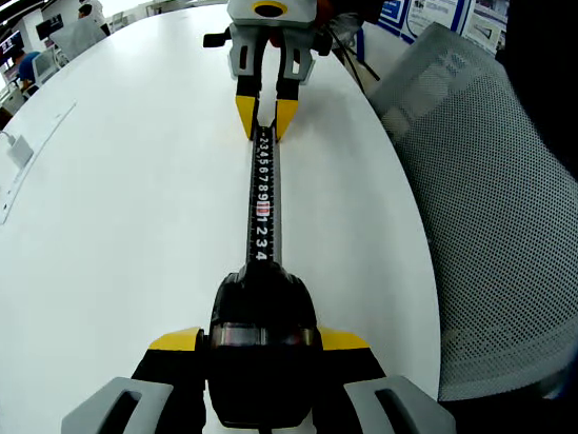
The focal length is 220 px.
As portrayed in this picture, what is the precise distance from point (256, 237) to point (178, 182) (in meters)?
0.099

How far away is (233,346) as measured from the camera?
0.069 meters

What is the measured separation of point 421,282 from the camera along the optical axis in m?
0.180

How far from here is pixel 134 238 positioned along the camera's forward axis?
0.162 metres

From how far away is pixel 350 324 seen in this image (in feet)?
0.509

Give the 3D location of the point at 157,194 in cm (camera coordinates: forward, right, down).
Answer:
(18.7, -12.5, -2.2)

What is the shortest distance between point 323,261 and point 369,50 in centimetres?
290.5

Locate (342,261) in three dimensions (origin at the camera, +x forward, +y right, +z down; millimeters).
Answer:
(180, 45, 37)

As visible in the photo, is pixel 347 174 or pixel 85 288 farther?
pixel 347 174

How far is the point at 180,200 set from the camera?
18.7cm

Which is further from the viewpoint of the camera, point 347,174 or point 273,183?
point 347,174

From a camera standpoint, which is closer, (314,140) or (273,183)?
(273,183)

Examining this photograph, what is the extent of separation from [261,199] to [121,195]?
0.146 metres

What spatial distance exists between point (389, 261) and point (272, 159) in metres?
0.145

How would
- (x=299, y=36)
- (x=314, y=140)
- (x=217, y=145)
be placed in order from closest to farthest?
1. (x=299, y=36)
2. (x=217, y=145)
3. (x=314, y=140)

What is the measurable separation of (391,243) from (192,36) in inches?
29.05

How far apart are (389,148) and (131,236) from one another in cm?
31.2

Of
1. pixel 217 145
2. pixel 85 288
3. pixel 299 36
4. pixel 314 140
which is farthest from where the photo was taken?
pixel 314 140

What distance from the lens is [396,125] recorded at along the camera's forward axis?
0.311 m

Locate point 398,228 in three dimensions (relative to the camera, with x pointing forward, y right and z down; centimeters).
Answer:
(20.6, 11.0, 1.0)

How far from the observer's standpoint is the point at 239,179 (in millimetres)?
206

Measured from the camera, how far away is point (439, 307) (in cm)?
19.4

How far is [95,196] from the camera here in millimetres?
175
